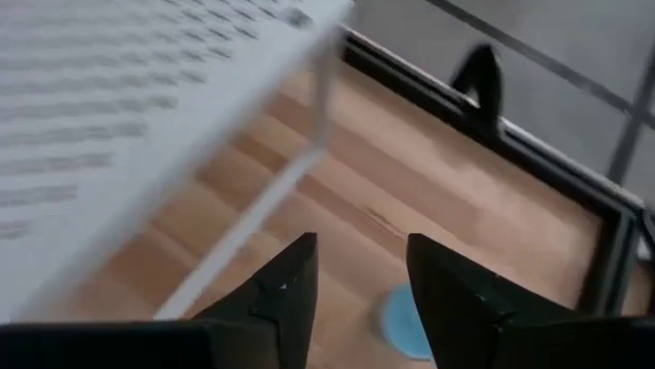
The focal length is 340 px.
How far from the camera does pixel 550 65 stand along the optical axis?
5.410 feet

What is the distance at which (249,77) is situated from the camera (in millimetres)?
141

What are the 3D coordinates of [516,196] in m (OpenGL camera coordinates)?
(0.174, -0.011, -0.308)

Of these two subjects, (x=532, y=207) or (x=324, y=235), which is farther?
(x=532, y=207)

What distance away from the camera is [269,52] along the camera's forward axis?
14.7 centimetres

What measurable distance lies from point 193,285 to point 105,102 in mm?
163

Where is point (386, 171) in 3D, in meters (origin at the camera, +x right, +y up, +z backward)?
(0.053, 0.012, -0.305)

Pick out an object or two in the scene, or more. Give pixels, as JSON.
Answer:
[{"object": "blue disc", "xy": [403, 324]}]

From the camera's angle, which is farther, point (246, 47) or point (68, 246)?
point (246, 47)

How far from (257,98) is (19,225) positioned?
9.2cm

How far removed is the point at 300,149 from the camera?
30.6cm

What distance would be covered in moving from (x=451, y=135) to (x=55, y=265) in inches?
12.15

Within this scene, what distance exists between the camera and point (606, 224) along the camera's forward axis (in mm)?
304

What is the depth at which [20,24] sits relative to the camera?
0.462 feet

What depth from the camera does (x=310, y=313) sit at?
8.9cm

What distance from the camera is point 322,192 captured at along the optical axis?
0.958 ft

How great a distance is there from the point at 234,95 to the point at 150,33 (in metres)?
0.048

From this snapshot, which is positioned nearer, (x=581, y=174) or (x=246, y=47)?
(x=246, y=47)
